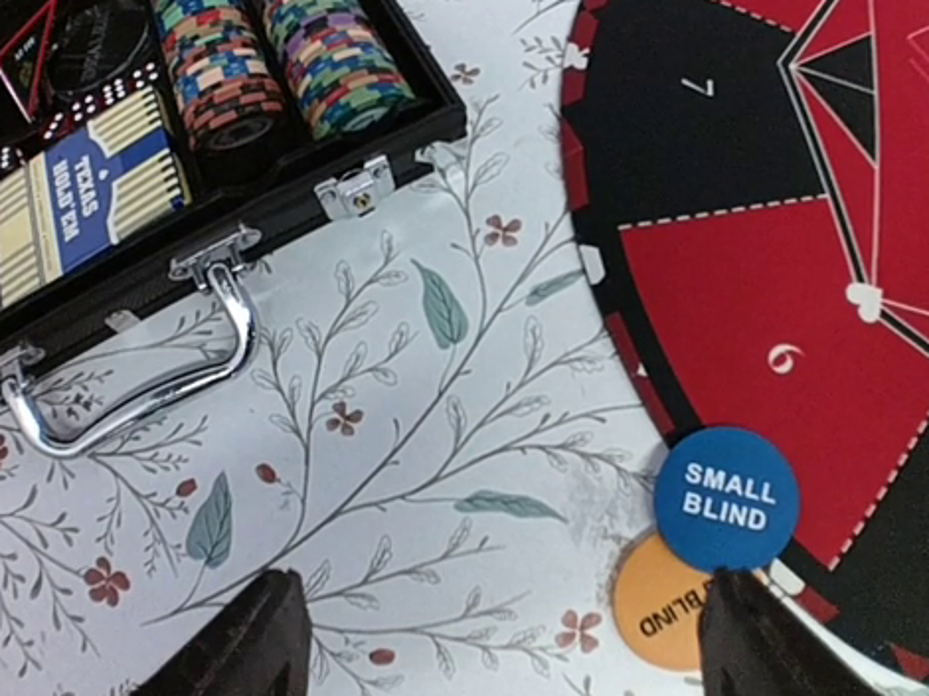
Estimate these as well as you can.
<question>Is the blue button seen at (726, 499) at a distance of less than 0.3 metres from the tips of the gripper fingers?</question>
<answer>Yes.</answer>
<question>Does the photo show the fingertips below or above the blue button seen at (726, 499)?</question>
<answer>Below.</answer>
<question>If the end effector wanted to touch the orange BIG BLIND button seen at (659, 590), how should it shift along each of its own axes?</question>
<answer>Right: 0.048 metres, down: 0.086 metres and forward: 0.065 metres.</answer>
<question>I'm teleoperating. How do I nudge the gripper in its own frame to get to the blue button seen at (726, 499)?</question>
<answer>Right: 0.070 metres, down: 0.064 metres and forward: 0.083 metres.</answer>
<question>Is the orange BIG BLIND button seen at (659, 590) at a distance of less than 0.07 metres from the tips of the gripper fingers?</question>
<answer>No.</answer>
